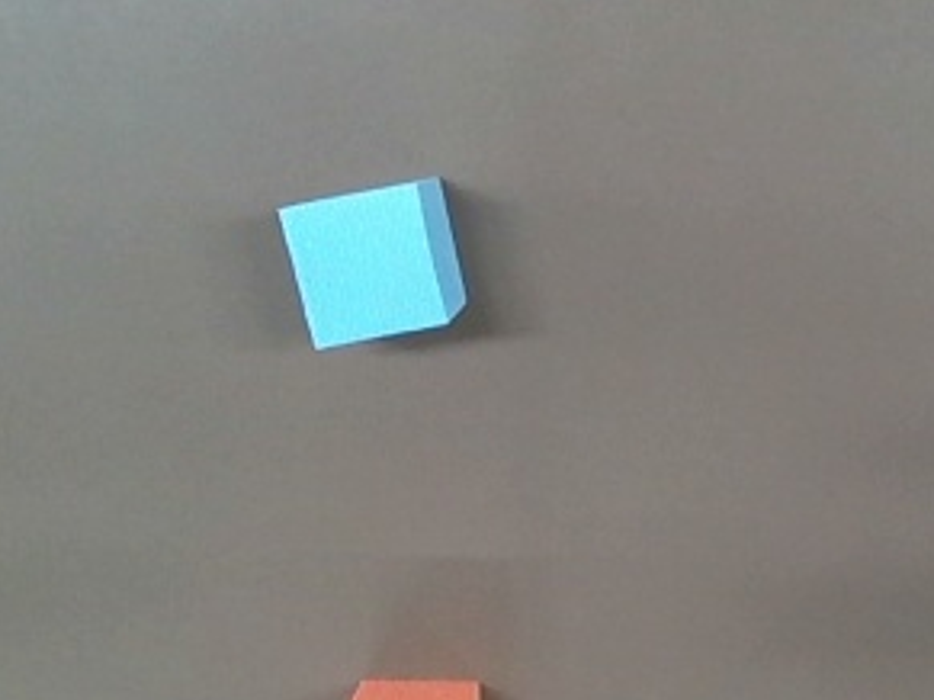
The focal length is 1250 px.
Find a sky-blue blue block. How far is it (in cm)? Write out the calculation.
Position in the image: (373, 255)
Edges: (360, 194), (389, 335)
Size in pixels = sqrt((389 - 360)**2 + (335 - 194)**2) = 144 px
Physical size ~ 6.0 cm
Distance from the camera = focal length * physical size / size in pixels = 1250 * 6.0 / 144 = 52.1 cm
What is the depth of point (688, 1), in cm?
55.5
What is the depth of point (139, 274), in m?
0.579
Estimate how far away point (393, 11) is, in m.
0.554
